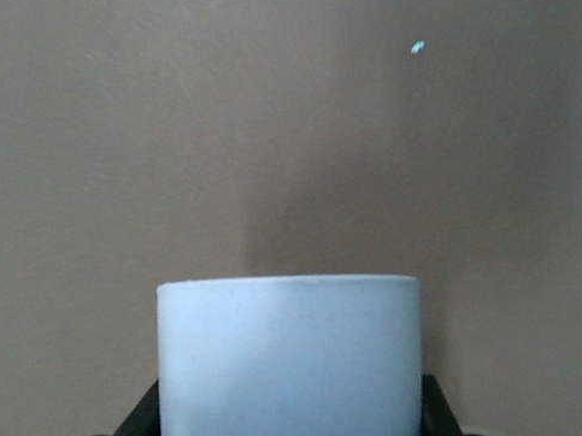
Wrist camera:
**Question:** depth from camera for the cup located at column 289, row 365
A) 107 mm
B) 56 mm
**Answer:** A) 107 mm

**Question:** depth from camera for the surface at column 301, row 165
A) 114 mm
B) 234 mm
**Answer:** B) 234 mm

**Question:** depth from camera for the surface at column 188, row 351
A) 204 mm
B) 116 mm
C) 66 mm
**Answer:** B) 116 mm

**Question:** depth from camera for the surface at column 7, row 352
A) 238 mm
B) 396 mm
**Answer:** A) 238 mm

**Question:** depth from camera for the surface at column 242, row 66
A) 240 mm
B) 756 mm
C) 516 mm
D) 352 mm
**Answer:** A) 240 mm

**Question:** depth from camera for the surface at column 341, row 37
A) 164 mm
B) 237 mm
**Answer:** B) 237 mm

